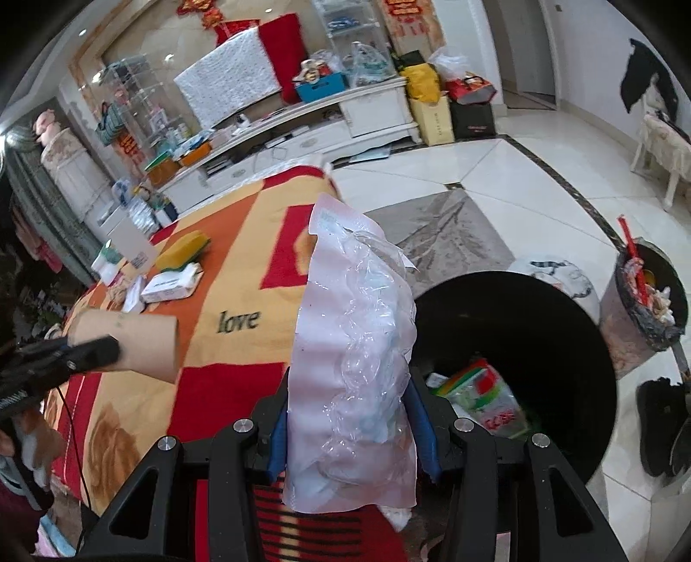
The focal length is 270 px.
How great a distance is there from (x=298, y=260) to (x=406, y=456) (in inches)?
8.77

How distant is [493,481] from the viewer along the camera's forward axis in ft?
0.164

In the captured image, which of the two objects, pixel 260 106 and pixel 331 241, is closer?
pixel 331 241

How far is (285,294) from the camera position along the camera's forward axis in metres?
0.246

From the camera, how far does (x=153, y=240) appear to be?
0.555 m

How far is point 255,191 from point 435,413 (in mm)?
479

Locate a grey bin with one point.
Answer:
(648, 303)

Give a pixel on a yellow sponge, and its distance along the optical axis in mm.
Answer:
(184, 249), 307 mm

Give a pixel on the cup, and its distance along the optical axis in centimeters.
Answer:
[130,342], 12.3 centimeters

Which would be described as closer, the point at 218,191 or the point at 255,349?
the point at 255,349

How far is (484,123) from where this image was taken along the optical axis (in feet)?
4.198

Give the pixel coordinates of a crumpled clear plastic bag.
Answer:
(354,337)

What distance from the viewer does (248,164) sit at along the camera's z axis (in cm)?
156.9

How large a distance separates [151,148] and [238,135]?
969 millimetres

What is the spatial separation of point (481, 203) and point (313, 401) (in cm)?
115.6

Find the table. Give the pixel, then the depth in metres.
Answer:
(242, 277), 0.285 metres

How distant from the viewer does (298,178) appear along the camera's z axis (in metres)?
0.403

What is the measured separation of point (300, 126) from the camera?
1.542 metres

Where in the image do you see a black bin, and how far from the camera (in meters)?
(540, 320), 0.199 meters

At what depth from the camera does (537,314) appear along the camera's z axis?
198 mm

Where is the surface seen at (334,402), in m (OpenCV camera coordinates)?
(-0.004, 0.032, 0.086)

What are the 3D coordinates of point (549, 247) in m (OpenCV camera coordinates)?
(0.723, -0.211, 0.735)

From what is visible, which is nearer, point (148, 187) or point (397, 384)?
point (397, 384)
